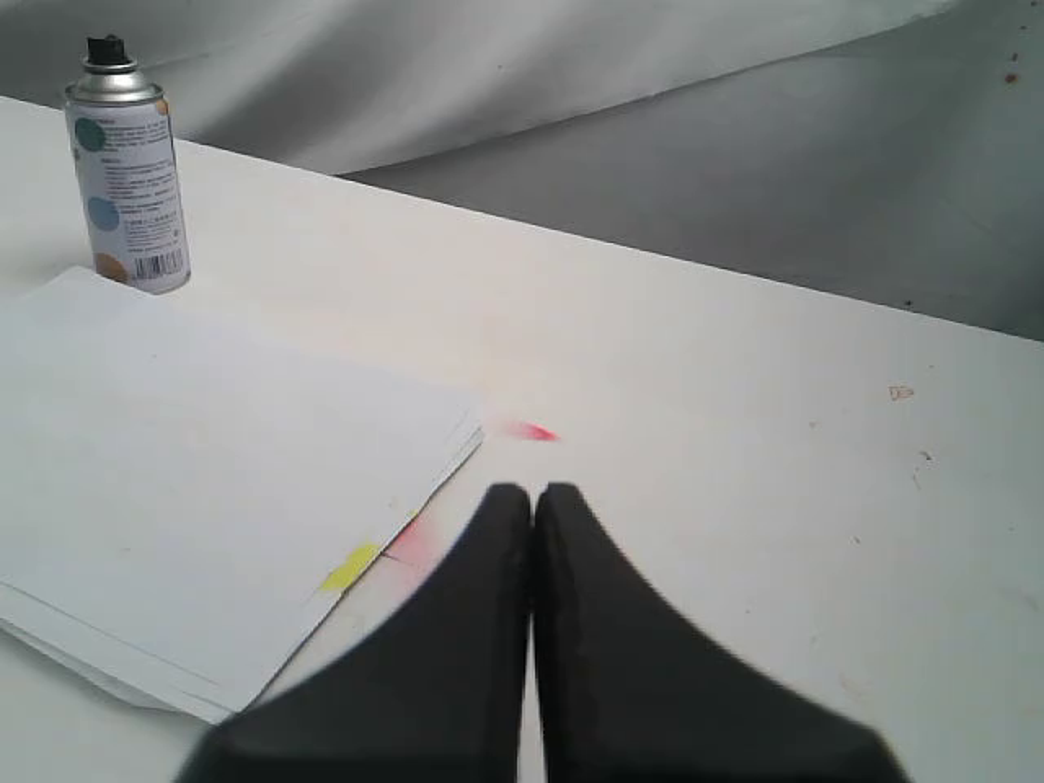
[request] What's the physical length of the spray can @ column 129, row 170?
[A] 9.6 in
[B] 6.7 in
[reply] B
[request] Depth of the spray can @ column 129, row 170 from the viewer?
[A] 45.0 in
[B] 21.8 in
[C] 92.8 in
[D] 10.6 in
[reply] B
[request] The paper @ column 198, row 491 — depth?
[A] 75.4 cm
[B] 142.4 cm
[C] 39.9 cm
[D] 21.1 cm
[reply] C
